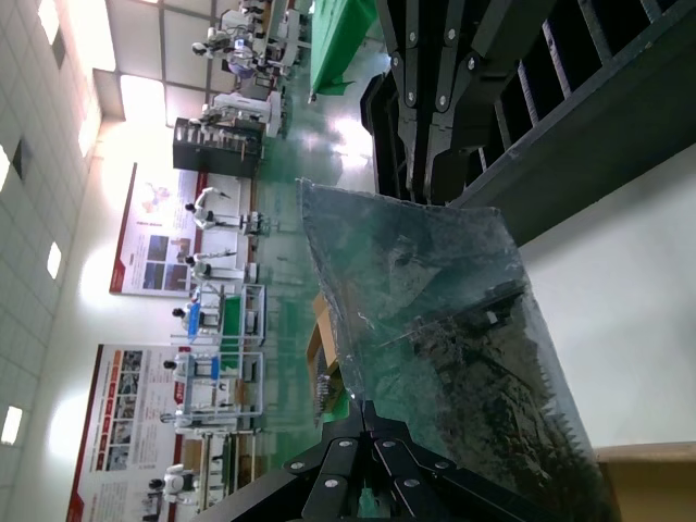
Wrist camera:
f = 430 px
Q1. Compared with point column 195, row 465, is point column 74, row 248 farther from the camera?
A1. Yes.

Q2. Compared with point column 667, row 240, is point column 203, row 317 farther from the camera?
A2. Yes.

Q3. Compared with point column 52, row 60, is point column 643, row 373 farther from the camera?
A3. No.

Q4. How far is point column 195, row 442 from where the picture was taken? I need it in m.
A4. 6.32 m.

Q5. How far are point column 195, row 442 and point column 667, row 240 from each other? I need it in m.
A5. 7.03 m.

